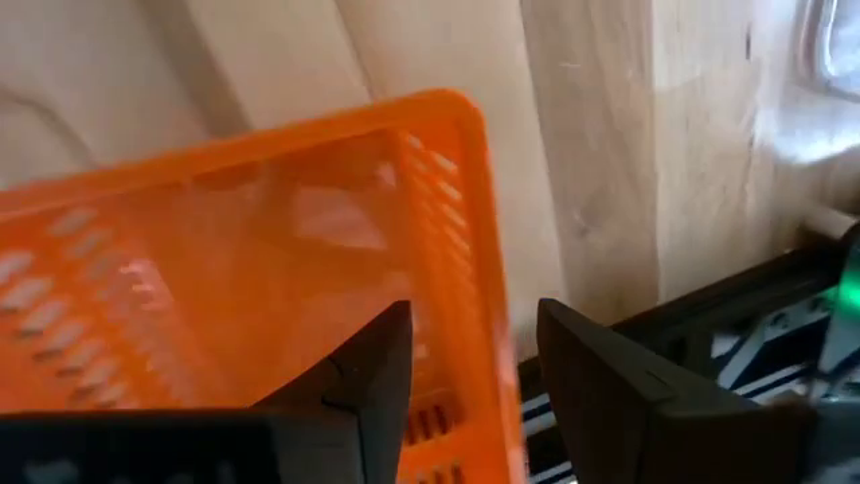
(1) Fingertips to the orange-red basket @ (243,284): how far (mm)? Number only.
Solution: 85
